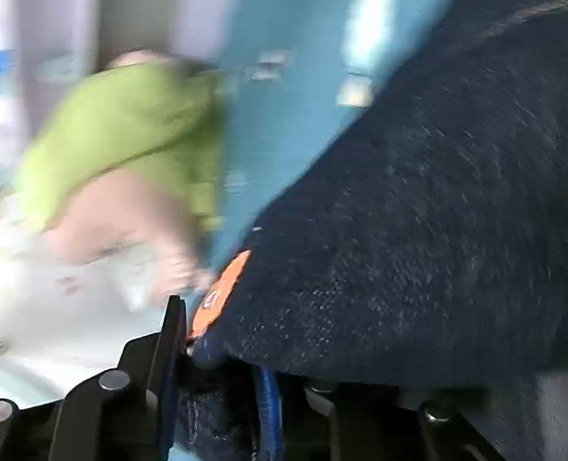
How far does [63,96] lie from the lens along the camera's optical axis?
1.058m

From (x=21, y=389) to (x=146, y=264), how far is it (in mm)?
778

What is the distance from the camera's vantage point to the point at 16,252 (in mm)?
1291

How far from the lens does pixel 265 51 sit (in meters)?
0.656

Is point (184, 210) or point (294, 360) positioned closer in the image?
point (294, 360)

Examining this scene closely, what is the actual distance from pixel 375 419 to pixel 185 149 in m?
0.824

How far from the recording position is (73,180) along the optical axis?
0.822 m

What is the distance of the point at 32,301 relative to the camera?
125.9 cm

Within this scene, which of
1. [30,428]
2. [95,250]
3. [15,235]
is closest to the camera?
[30,428]

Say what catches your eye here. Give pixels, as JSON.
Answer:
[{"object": "orange tag", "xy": [223, 294]}, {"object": "denim garment", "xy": [492, 213]}]

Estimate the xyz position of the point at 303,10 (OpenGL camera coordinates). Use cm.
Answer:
(4.1, 32.0, -50.0)

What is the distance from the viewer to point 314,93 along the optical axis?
18.24 inches

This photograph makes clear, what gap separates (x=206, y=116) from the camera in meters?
0.840

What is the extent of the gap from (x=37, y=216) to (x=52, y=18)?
1.930ft

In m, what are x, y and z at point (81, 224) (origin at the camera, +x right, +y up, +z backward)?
(-0.503, 0.011, -0.871)

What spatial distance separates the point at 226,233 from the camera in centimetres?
81.4

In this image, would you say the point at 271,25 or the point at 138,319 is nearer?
the point at 271,25

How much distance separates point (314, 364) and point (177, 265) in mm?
890
